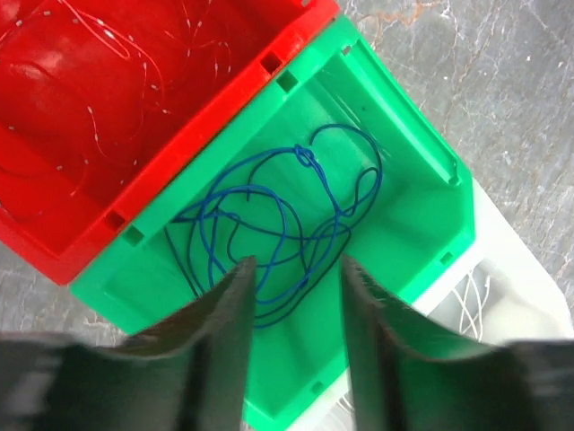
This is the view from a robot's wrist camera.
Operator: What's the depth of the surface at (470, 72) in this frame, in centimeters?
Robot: The surface at (470, 72) sits about 25.1 centimeters away.
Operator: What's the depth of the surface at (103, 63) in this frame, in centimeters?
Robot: Around 21.3 centimeters.
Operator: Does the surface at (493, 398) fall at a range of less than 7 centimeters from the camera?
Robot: Yep.
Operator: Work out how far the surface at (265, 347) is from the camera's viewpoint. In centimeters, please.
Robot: That's 22.3 centimeters.
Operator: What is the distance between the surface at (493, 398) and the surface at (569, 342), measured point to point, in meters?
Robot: I get 0.009 meters.
